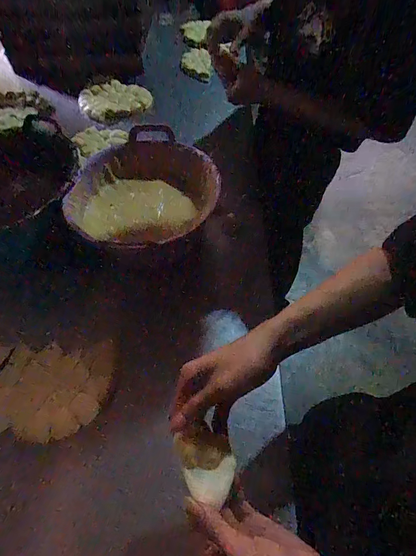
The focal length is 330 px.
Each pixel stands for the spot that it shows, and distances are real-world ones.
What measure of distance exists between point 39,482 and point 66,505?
0.051m

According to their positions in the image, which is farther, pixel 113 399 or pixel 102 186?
pixel 102 186

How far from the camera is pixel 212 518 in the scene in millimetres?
295

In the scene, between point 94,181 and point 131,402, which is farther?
point 94,181

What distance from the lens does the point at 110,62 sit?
0.868 meters

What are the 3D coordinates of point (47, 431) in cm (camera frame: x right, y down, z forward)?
(-24.1, 22.9, 49.8)

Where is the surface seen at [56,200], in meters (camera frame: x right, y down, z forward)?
(-0.269, -0.138, 0.590)

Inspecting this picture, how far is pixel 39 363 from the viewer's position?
20.71 inches

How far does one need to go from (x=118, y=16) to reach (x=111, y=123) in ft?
0.827

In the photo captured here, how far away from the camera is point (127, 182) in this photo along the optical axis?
682 millimetres

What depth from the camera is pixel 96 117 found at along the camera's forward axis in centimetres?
89.4

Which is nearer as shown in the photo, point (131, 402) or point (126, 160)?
point (131, 402)

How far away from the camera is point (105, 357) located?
55.1 centimetres

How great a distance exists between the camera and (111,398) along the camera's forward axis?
52.4 cm

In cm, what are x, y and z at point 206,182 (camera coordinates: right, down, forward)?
(-0.4, -19.5, 68.5)

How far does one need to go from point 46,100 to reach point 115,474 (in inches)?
37.65

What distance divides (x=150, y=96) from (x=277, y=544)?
0.970 meters

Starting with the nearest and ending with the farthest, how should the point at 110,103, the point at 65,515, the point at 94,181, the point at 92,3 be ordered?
1. the point at 65,515
2. the point at 94,181
3. the point at 92,3
4. the point at 110,103

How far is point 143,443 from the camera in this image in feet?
1.666

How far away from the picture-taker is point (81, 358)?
537 mm

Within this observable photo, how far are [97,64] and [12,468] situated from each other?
93.7 centimetres

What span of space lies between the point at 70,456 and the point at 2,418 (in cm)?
11.8

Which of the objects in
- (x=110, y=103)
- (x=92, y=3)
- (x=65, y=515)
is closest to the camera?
(x=65, y=515)
